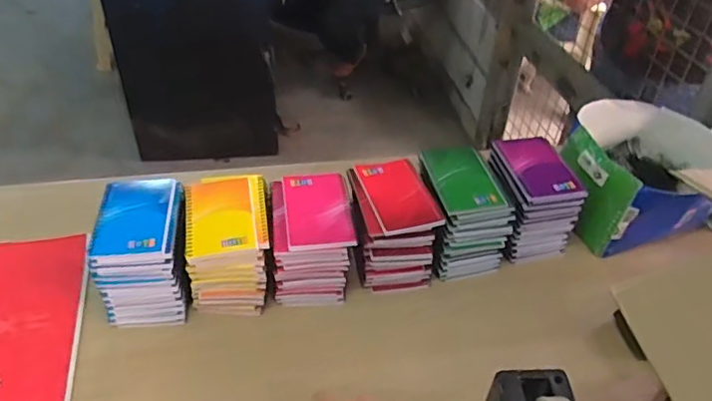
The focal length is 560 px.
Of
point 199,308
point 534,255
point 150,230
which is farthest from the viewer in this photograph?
point 534,255

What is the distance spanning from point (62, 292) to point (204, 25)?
1953mm

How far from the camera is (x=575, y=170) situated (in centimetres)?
86.9

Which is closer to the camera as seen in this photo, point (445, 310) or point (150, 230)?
point (150, 230)

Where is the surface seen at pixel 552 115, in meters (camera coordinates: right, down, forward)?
(0.748, -0.324, 2.127)

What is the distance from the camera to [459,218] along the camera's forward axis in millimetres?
740

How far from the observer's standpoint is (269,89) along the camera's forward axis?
262.2 cm

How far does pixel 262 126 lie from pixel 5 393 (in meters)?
2.141

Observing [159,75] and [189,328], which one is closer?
[189,328]

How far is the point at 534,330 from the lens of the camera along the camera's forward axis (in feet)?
2.495

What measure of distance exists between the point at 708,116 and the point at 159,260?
1.221 metres

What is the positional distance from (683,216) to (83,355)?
2.832ft

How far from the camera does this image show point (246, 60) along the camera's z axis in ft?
8.411

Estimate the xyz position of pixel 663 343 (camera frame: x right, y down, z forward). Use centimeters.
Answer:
(22.8, 10.6, 41.6)

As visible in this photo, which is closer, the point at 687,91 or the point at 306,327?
the point at 306,327

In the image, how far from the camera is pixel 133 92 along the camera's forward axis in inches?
97.83

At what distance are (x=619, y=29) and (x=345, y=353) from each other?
1.342 metres

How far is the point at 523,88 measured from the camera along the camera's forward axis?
231.5 cm

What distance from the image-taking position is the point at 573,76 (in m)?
1.871

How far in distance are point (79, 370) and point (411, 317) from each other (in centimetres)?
42.9

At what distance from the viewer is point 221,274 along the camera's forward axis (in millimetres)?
698

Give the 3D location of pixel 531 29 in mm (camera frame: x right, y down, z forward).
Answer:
(670, -655, 2146)

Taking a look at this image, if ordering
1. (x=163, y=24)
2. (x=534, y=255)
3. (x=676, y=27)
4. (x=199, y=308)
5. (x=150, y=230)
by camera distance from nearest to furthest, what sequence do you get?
(x=150, y=230) → (x=199, y=308) → (x=534, y=255) → (x=676, y=27) → (x=163, y=24)
